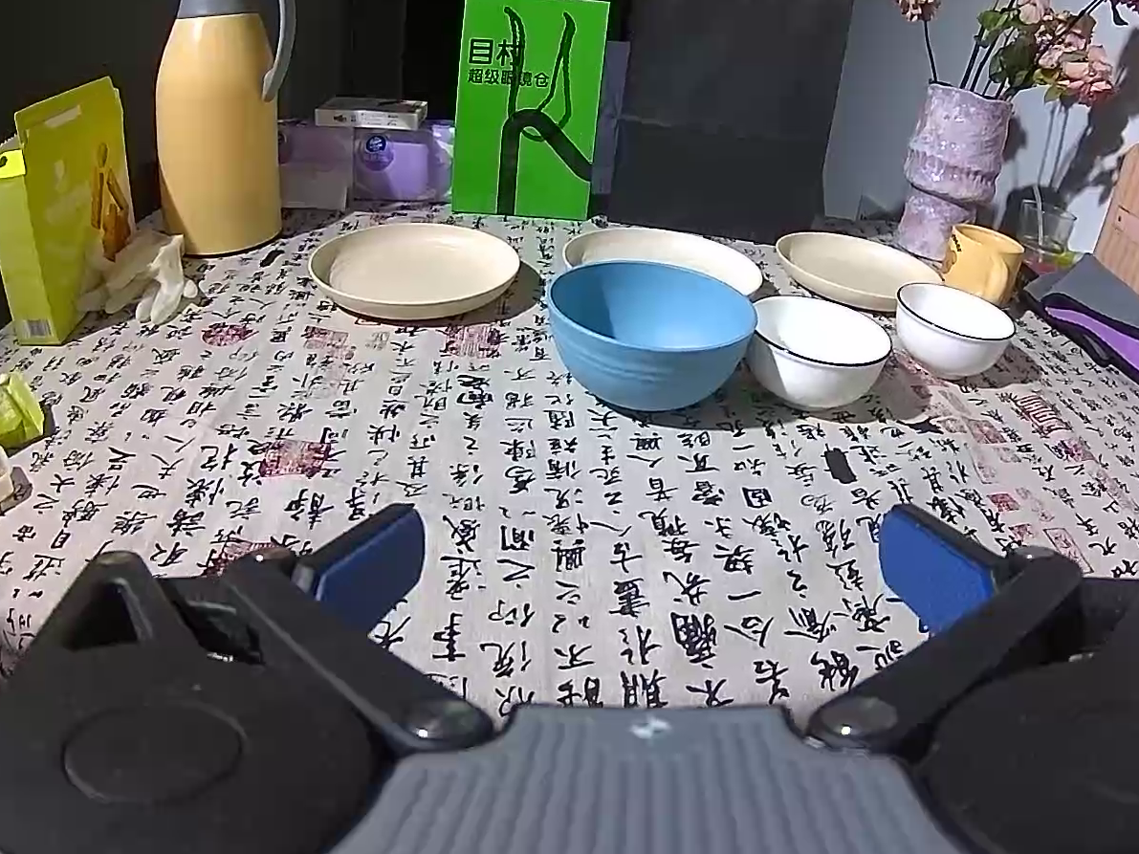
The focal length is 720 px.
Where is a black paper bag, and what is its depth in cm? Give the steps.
Location: (733, 57)
Opposite edges: (626, 89), (831, 119)
Size in pixels = √((831 - 626)² + (119 - 89)²) = 207 px
Actual size ≈ 25.5 cm
Distance = focal length × actual size / size in pixels = 720 × 25.5 / 207 = 88.7 cm
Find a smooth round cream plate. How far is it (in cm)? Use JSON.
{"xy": [399, 270], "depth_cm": 68.1}
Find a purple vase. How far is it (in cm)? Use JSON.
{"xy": [952, 170], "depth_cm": 90.1}
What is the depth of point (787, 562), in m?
0.387
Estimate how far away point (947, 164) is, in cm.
90.2
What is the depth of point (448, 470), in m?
0.428
